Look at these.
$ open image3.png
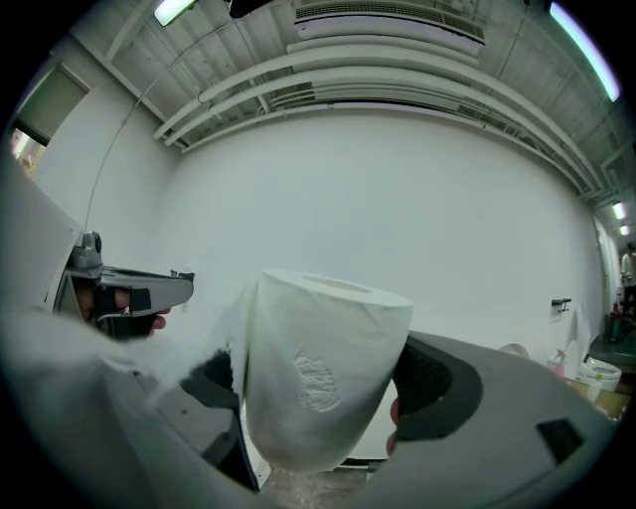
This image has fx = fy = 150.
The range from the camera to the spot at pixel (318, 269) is 29.5 inches.
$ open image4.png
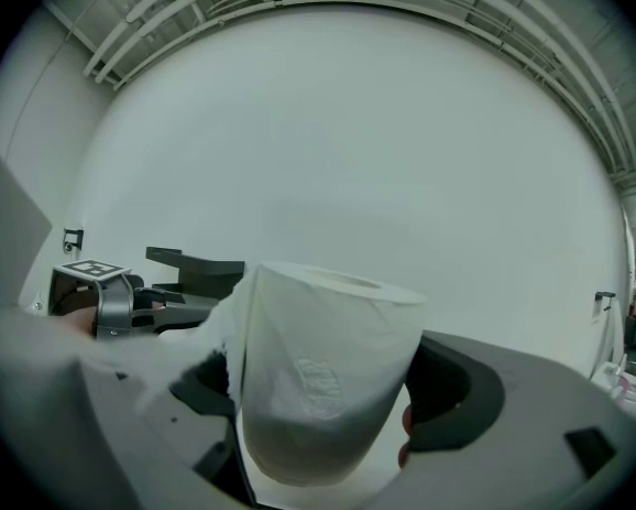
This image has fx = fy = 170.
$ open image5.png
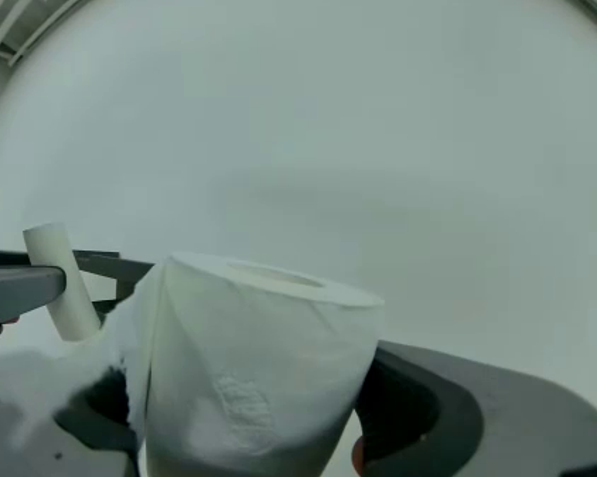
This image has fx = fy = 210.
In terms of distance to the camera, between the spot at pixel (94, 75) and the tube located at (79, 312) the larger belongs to the spot at pixel (94, 75).
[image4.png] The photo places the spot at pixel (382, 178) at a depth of 9.8 inches.
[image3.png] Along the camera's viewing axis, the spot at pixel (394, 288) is 25.4 inches out.
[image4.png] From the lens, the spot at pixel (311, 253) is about 10.5 inches away.
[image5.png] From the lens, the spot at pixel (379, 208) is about 8.9 inches away.
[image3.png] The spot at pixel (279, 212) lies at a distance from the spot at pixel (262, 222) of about 4.9 inches.
